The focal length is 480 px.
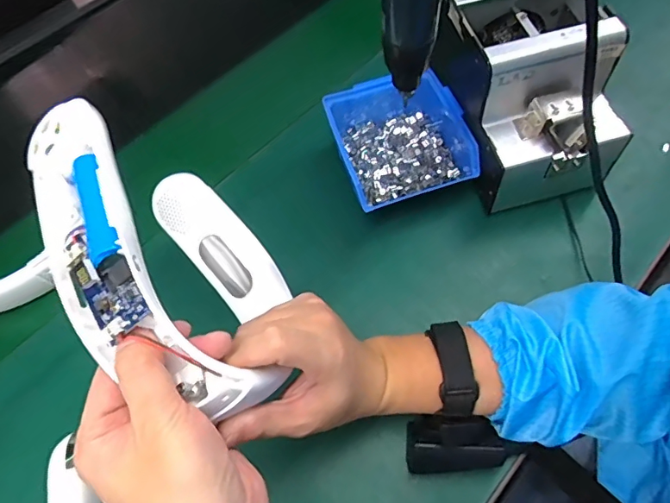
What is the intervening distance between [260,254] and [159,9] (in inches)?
21.95

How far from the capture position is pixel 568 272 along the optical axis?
0.443 metres

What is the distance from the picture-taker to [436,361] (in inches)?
13.76

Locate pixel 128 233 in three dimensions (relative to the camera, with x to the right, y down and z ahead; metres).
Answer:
(-0.104, -0.010, 0.249)

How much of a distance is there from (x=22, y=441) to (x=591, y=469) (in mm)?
547

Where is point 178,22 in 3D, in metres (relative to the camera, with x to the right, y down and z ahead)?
(-0.244, -0.360, 0.749)

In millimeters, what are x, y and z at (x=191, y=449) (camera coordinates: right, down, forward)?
(-66, 91, 234)

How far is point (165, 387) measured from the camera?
0.243 meters

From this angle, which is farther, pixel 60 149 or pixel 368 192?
pixel 368 192

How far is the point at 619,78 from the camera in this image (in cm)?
48.5

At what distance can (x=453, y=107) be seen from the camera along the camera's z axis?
47.9 centimetres

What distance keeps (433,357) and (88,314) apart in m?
0.224

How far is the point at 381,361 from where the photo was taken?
352 mm

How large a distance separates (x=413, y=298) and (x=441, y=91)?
0.217 m

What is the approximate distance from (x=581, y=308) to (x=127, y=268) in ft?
1.014

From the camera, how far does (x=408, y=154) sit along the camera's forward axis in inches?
20.28

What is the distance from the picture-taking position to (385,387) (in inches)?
13.37

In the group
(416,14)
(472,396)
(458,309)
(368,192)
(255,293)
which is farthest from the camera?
(368,192)

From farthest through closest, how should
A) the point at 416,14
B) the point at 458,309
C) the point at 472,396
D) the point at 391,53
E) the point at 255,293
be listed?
the point at 458,309 → the point at 255,293 → the point at 472,396 → the point at 391,53 → the point at 416,14

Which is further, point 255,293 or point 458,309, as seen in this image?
point 458,309

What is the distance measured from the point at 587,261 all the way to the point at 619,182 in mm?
105

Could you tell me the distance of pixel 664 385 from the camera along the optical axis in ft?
1.057

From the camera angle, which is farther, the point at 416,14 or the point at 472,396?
the point at 472,396
